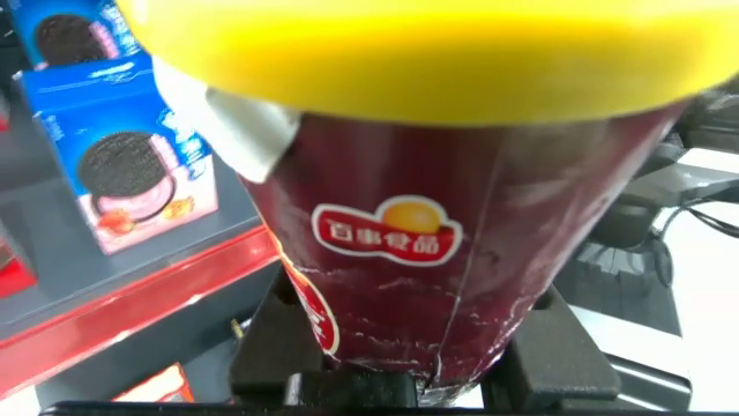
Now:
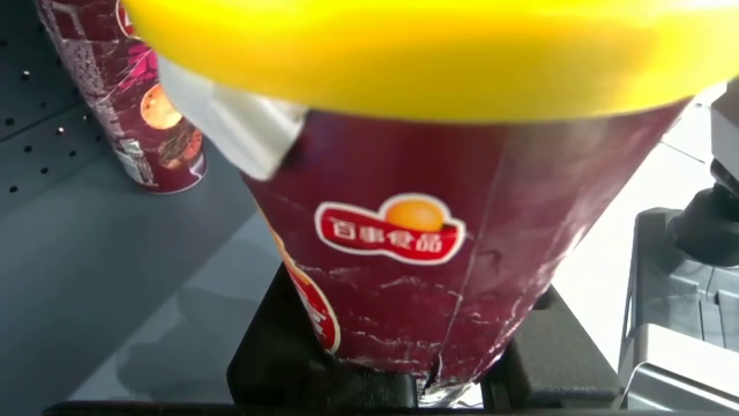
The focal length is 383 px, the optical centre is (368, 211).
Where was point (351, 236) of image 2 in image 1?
on the gripper
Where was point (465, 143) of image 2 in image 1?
on the gripper
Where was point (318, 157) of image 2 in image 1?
on the gripper
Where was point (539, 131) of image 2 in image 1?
on the gripper
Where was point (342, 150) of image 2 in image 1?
on the gripper
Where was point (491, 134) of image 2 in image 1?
on the gripper
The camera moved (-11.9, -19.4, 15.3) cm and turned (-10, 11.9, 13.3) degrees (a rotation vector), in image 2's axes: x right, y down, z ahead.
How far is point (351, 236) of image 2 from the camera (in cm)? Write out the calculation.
Same point in image 1: it moves with the camera, so can't triangulate
Estimated depth: about 4.5 cm
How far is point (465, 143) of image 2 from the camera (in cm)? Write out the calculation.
Same point in image 1: it moves with the camera, so can't triangulate
Estimated depth: about 3.5 cm
